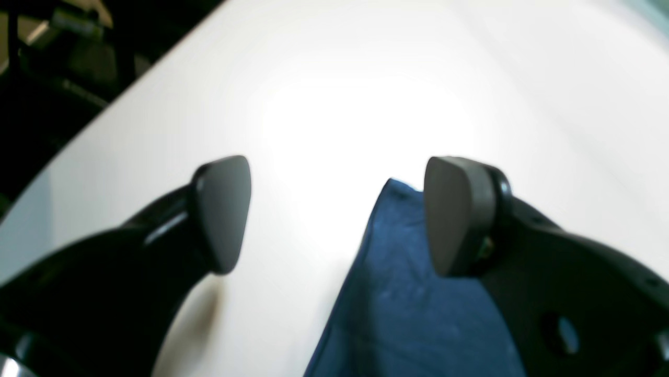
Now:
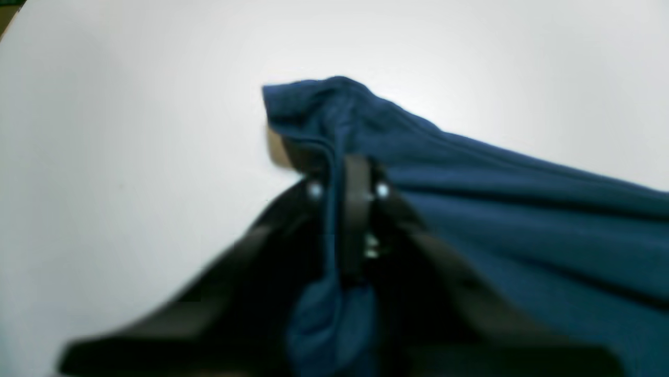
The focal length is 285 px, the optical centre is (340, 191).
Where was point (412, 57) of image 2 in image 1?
[408, 174]
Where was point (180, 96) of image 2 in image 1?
[266, 172]
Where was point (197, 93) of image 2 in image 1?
[277, 173]
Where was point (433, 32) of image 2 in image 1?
[422, 161]
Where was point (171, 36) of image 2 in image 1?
[263, 133]
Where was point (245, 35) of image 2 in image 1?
[311, 141]
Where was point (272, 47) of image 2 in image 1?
[326, 152]
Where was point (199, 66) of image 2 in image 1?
[280, 156]
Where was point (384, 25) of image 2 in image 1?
[394, 151]
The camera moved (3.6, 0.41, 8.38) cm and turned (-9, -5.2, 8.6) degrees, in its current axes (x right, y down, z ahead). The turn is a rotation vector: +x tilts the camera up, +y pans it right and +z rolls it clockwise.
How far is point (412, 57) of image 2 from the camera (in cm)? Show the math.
Match in image 1: (408, 174)
Lens distortion: small
Corrected for the turn = (408, 174) rotated by (9, 5.2, -8.6) degrees = (431, 115)
Disparity in y = 115 - 57 = 58 px
Pixels from centre = 115 - 191 = -76 px
Depth = (focal length * move down - pixels from centre * move ahead) / disparity = (285 * 0.41 - (-76) * 8.38) / 58 = (116.85 - (-636.88)) / 58 = 753.73 / 58 = 13.0 cm
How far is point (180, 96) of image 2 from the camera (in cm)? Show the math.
Match in image 1: (266, 172)
Lens distortion: small
Corrected for the turn = (266, 172) rotated by (9, 5.2, -8.6) degrees = (286, 137)
Disparity in x = 286 - 180 = 106 px
Pixels from centre = 286 - 340 = -54 px
Depth = (focal length * move right - pixels from centre * move ahead) / disparity = (285 * 3.6 - (-54) * 8.38) / 106 = (1026 - (-452.52)) / 106 = 1478.52 / 106 = 13.9 cm
